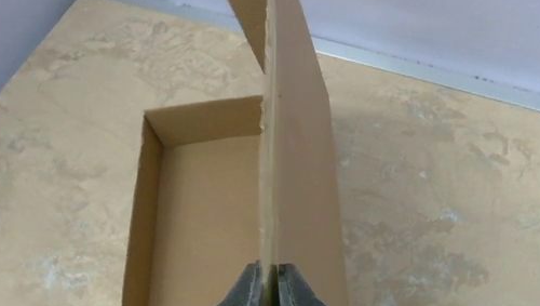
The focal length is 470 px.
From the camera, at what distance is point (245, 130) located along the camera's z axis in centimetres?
49.9

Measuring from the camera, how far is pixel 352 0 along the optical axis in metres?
0.511

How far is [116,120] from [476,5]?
40.1cm

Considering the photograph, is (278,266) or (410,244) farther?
(410,244)

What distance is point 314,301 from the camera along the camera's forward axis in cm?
10.1

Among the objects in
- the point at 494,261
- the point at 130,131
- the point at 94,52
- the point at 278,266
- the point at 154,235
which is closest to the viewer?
the point at 278,266

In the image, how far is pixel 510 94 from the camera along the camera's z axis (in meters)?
0.480

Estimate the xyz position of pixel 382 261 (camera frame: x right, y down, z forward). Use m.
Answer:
(0.101, 0.097, 0.416)

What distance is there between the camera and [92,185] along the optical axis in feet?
1.665

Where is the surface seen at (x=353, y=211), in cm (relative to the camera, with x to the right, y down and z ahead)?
(8.0, 5.6, 44.4)

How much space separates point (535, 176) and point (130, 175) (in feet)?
1.329

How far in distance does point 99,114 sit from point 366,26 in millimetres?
323

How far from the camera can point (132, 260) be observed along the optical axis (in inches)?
16.13

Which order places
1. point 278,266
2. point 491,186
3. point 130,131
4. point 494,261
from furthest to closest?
point 130,131 > point 491,186 > point 494,261 > point 278,266

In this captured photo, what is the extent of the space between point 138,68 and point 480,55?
391 mm

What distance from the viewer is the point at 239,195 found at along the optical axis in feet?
1.545

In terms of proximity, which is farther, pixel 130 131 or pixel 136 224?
pixel 130 131

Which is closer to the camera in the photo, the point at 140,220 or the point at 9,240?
the point at 140,220

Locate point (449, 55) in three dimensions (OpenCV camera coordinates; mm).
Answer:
(195, -105, 508)

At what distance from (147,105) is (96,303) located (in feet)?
0.746

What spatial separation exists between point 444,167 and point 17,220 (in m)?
0.446

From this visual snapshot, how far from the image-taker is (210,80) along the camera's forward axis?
553mm

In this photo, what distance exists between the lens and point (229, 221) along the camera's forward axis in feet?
1.507
